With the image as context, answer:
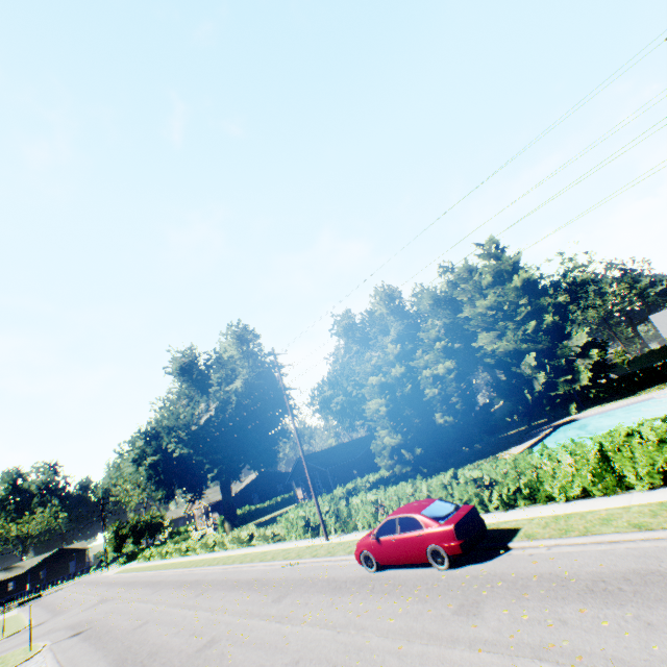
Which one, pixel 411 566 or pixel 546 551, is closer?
pixel 546 551

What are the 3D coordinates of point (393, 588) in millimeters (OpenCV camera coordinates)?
(1759, 7479, 9789)

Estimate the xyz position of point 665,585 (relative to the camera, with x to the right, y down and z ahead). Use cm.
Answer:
(591, 448, 593)

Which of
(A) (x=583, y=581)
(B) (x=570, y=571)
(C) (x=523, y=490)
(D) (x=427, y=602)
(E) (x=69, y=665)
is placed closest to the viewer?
(A) (x=583, y=581)

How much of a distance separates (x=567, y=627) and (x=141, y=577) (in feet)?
129

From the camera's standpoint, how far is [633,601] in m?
5.81

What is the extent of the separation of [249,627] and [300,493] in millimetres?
45189

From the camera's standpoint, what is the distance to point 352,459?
125 feet

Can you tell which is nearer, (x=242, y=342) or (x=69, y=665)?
(x=69, y=665)

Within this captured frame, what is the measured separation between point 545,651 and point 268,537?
23204mm

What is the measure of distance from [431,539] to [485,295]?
135ft

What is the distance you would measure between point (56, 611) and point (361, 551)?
119ft

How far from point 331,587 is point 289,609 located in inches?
61.2

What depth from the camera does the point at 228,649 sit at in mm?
9664

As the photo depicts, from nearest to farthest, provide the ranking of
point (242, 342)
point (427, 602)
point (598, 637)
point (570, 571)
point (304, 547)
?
point (598, 637)
point (570, 571)
point (427, 602)
point (304, 547)
point (242, 342)

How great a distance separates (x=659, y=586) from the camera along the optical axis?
5965 mm

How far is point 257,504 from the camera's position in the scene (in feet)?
171

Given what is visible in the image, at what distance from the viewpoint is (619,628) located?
5.33 m

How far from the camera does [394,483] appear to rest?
99.5ft

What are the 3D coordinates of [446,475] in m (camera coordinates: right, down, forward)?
(5.05, 6.35, 14.88)

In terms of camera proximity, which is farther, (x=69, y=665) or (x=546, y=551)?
(x=69, y=665)

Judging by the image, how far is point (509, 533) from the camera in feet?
34.4

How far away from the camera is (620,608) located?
5.77 meters
